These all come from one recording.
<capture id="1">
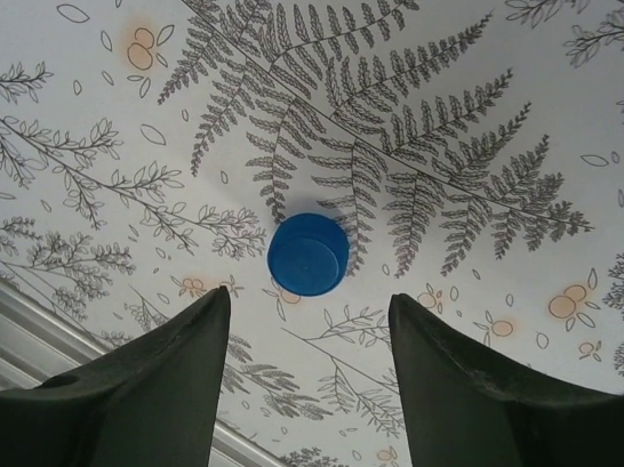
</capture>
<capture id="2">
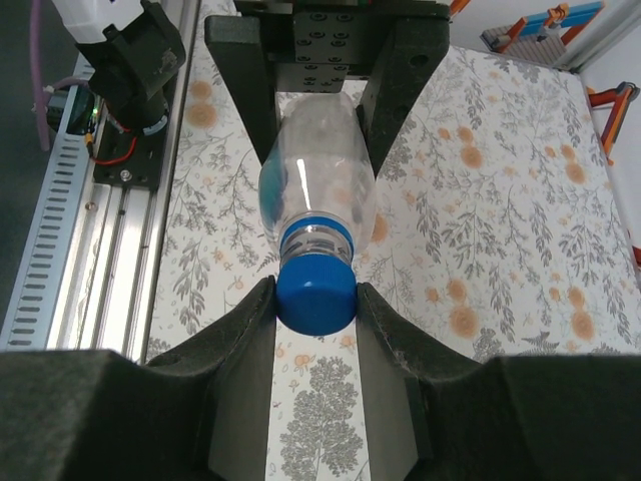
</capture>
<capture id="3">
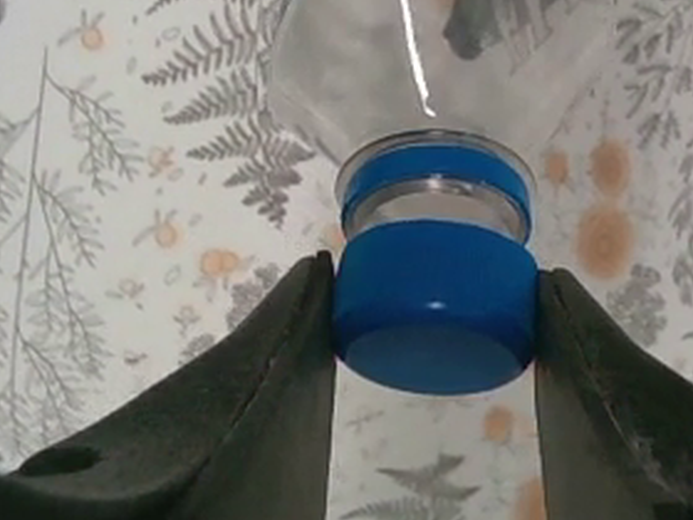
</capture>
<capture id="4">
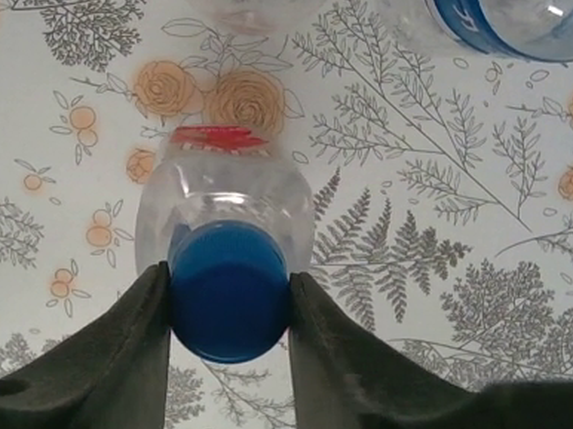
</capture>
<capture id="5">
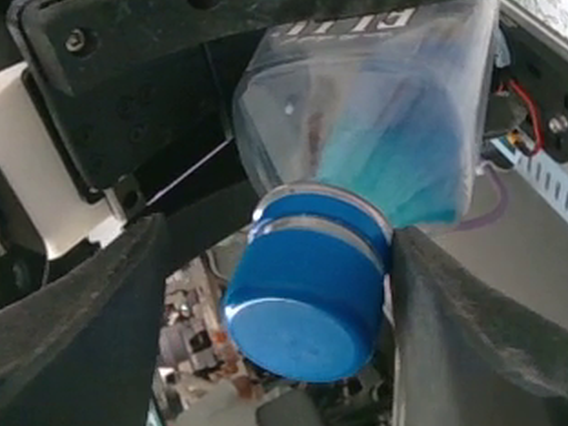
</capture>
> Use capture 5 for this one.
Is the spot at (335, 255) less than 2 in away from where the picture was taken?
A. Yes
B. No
B
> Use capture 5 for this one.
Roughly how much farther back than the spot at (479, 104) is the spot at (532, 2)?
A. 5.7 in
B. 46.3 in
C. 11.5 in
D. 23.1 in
C
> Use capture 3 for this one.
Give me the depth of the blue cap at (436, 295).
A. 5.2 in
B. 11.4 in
A
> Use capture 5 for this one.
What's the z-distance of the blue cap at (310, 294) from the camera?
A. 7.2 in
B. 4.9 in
B
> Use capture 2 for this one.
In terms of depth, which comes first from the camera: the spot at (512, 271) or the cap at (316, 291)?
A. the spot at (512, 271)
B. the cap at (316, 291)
B
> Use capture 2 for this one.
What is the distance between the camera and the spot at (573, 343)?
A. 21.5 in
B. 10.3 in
A
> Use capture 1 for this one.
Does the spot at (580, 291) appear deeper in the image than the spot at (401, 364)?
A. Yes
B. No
A
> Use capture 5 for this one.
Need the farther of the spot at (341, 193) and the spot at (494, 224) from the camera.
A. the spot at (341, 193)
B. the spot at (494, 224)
B
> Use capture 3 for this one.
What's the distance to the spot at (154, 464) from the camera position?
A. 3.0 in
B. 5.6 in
A
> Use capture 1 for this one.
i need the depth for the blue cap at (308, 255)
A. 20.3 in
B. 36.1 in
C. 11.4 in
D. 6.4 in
D
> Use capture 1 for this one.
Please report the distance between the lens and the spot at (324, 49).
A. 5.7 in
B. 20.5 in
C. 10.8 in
A
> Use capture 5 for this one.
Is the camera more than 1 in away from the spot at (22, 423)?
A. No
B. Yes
B
